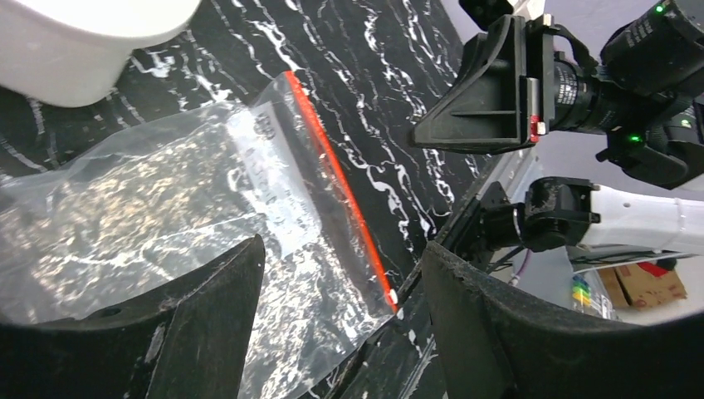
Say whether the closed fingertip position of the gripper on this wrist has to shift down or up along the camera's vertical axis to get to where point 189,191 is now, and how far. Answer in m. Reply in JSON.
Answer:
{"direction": "up", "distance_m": 0.028}

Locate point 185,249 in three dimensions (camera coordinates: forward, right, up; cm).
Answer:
(27.7, -12.4, -3.6)

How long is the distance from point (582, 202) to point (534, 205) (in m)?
0.05

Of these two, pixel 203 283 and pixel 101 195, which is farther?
pixel 101 195

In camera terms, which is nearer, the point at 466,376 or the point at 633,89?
the point at 466,376

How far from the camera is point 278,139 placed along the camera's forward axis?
1.160 ft

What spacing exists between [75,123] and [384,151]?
313 mm

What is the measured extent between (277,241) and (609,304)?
81.7cm

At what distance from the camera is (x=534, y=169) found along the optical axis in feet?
2.37

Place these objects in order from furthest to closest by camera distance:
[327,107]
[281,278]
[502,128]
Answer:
[327,107], [281,278], [502,128]

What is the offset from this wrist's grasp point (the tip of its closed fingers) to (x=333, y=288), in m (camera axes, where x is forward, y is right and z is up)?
(0.208, -0.010, -0.066)

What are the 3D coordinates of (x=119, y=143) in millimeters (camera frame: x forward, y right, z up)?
(264, -167, 44)

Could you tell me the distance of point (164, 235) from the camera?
0.885 feet

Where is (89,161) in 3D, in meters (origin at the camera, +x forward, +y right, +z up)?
(0.249, -0.180, 0.029)

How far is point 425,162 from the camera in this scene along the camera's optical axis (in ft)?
1.64

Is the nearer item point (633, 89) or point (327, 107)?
point (633, 89)

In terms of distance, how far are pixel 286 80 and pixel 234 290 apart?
302 mm

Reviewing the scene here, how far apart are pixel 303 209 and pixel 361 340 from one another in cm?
14.6

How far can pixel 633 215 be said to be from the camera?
41.6 centimetres

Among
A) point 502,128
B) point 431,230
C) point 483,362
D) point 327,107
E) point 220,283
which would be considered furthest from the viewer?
point 431,230

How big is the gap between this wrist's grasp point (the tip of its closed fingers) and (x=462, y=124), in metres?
0.16

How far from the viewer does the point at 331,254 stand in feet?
1.20

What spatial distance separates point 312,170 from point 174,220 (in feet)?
0.47

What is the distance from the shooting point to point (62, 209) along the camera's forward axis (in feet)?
0.77

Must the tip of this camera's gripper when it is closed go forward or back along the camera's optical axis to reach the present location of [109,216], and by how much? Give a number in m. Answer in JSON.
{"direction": "forward", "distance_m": 0.100}

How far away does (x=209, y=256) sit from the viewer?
11.32 inches

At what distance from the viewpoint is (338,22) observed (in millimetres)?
447
